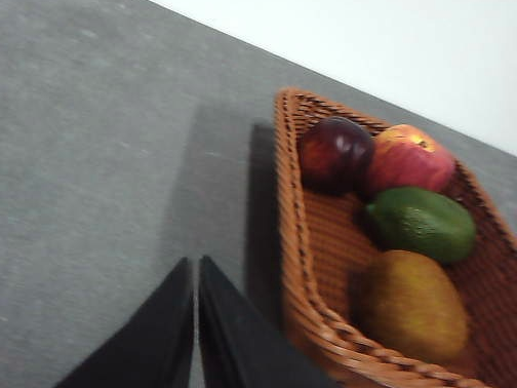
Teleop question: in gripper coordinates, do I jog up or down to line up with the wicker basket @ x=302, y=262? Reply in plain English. To aim directly at the wicker basket @ x=302, y=262, the end effector must shift, in its own frame, down.
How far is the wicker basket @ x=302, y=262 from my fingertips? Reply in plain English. Straight-line range from the fingertips to the wicker basket @ x=302, y=262: 12.8cm.
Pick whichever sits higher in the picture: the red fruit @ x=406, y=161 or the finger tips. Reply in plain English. The red fruit @ x=406, y=161 is higher in the picture.
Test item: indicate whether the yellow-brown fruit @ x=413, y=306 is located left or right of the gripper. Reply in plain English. Compared with the jaws, the yellow-brown fruit @ x=413, y=306 is off to the right.
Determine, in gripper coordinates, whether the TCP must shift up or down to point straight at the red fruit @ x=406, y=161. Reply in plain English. In the end effector's frame, the vertical direction toward the red fruit @ x=406, y=161 is down.
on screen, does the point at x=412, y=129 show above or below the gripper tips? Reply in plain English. In the shot, the point at x=412, y=129 is above the gripper tips.
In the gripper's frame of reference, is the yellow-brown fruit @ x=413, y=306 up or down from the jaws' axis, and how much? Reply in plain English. In the tool frame, the up-or-down offset from the tool line to the yellow-brown fruit @ x=413, y=306 is 9.4cm down.
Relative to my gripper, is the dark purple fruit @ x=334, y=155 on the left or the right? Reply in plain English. Aligning the TCP with the dark purple fruit @ x=334, y=155 requires a shift to the right.
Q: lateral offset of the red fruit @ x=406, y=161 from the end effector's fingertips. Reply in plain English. The arm's lateral step to align the jaws with the red fruit @ x=406, y=161 is 16.8cm to the right.
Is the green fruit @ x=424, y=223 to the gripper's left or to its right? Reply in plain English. With respect to the fingers, the green fruit @ x=424, y=223 is located on the right.
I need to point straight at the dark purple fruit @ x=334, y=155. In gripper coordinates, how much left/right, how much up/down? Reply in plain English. To line the gripper up with the dark purple fruit @ x=334, y=155 in its own frame, it should move 10.8cm to the right and 5.6cm down.
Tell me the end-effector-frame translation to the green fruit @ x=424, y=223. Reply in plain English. In the end effector's own frame, reaching the green fruit @ x=424, y=223 takes a move of 16.4cm to the right, 9.2cm down and 19.7cm forward.
